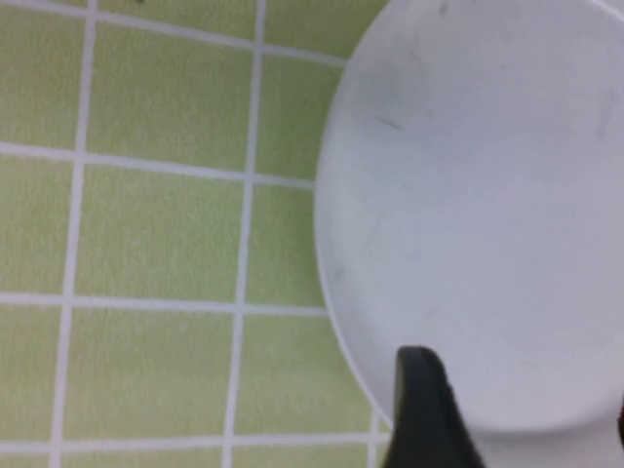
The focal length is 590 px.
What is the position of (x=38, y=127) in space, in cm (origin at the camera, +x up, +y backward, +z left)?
(3.1, -16.2, 7.4)

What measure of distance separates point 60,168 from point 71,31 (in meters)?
0.038

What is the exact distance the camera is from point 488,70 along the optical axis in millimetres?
203

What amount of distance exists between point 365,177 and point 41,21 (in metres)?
0.103

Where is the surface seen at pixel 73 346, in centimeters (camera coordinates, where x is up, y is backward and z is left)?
(-2.9, -16.4, 6.5)

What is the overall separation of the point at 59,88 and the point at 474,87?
0.430 ft

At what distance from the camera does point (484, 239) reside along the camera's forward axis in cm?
20.2

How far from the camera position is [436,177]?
197 mm

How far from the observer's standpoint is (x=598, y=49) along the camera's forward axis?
0.712ft

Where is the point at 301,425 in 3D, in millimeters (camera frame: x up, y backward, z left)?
(-57, -182, 2)

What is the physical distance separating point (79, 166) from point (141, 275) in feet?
0.114

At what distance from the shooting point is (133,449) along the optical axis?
168 mm

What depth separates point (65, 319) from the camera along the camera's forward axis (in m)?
0.163

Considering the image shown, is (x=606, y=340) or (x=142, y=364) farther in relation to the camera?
(x=606, y=340)

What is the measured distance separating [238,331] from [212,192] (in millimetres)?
42

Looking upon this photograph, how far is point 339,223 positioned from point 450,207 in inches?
1.60

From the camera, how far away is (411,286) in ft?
0.633

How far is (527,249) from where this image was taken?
0.678 ft

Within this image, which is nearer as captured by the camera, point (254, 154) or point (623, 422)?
point (254, 154)

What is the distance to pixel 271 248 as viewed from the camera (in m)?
0.180

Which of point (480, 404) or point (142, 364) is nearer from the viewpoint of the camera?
point (142, 364)
